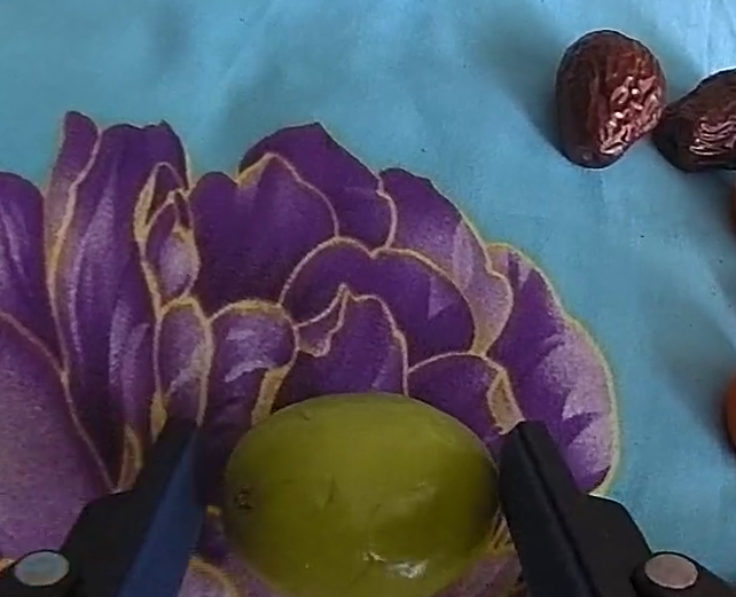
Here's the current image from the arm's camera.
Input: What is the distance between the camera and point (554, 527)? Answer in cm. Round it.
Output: 9 centimetres.
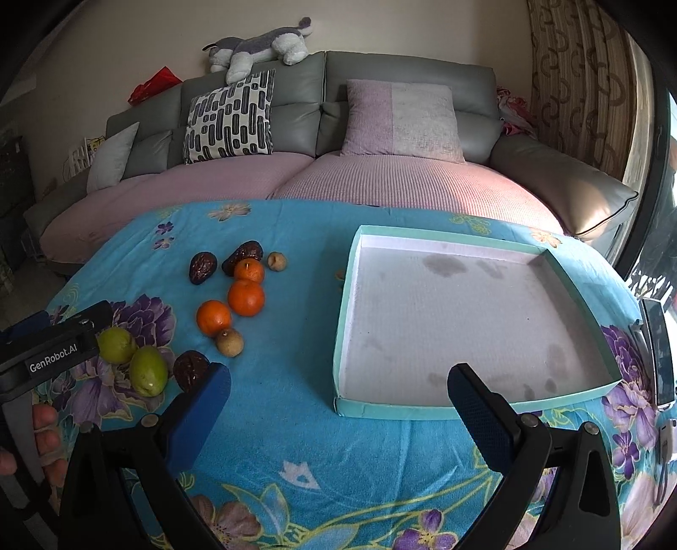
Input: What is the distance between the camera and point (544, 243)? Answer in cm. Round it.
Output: 36 centimetres.
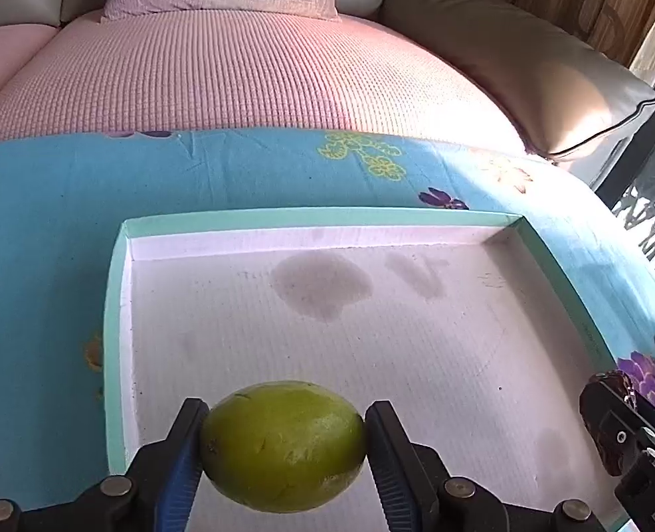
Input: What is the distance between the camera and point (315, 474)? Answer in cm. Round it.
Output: 9 centimetres.
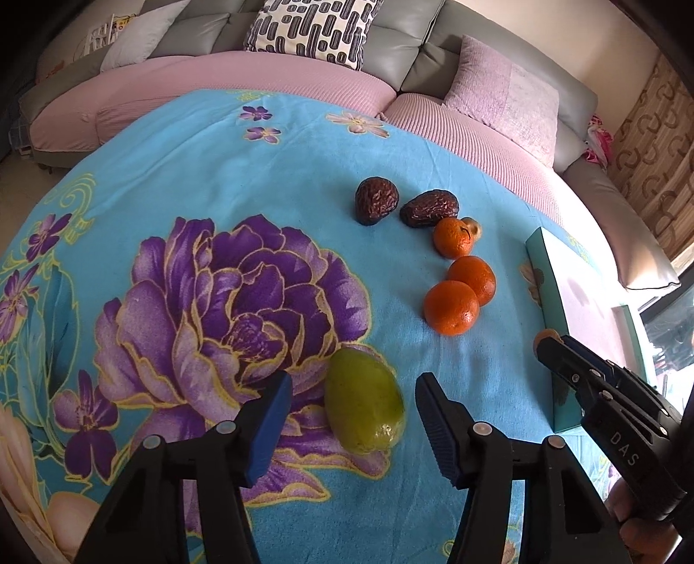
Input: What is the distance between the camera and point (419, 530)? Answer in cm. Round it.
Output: 10 centimetres.
